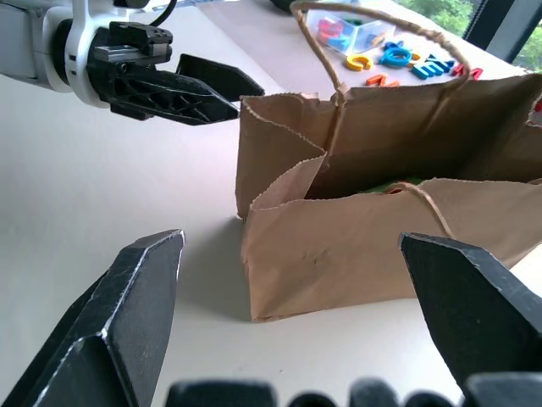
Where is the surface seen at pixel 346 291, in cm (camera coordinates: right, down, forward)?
(5.9, 6.5, 24.7)

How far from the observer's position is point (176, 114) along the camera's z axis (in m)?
0.23

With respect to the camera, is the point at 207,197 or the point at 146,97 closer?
the point at 146,97

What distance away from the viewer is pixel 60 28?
22.1cm

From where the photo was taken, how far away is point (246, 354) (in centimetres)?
23.7

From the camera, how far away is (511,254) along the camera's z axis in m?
0.25

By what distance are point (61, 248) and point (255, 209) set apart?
20.2 cm

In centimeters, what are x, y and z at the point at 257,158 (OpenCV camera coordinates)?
(-0.7, -3.0, 21.5)

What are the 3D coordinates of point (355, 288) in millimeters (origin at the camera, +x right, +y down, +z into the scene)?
(65, 63, 247)

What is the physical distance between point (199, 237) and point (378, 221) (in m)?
0.16

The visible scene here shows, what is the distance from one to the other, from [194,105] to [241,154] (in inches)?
1.78

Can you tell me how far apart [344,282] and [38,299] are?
232 millimetres

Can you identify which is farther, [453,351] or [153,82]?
[153,82]

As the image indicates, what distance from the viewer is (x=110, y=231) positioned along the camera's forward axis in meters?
0.29

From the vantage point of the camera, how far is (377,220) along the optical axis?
0.19 metres

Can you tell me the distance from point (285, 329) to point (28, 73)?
0.859ft

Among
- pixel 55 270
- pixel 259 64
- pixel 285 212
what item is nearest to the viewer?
pixel 285 212

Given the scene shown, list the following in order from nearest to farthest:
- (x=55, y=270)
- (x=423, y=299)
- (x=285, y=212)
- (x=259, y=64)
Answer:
1. (x=423, y=299)
2. (x=285, y=212)
3. (x=55, y=270)
4. (x=259, y=64)

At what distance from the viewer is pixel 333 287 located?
0.24m

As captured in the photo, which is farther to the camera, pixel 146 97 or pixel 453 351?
pixel 146 97

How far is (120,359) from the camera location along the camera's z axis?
6.0 cm

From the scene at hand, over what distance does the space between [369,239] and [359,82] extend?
1.158 feet

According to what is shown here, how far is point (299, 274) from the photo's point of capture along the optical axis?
0.740ft
